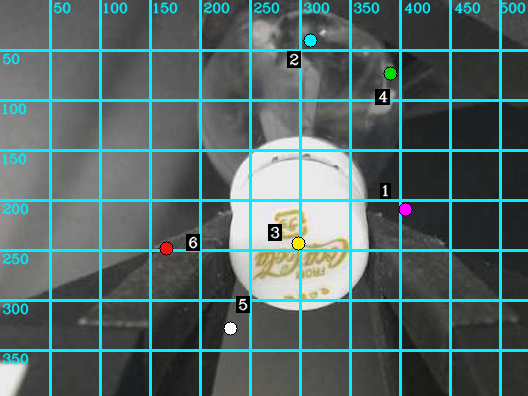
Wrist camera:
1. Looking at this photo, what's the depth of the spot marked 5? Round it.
The spot marked 5 appears at a camera distance of 40 cm.
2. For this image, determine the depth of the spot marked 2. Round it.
From the lens, the spot marked 2 is about 20 cm away.
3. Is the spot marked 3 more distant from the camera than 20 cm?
no
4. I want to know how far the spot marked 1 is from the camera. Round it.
The spot marked 1 lies at roughly 36 cm from the camera.
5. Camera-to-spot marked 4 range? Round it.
The depth of the spot marked 4 is 21 cm.
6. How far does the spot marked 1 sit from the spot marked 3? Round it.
The spot marked 1 lies at a distance from the spot marked 3 of about 23 cm.
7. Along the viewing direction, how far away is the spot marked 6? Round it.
The camera sees the spot marked 6 at a depth of 13 cm.
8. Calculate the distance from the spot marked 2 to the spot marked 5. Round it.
The distance from the spot marked 2 to the spot marked 5 is 24 cm.
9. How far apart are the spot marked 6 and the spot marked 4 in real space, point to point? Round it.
The estimated distance from the spot marked 4 to the spot marked 6 is 11 cm.
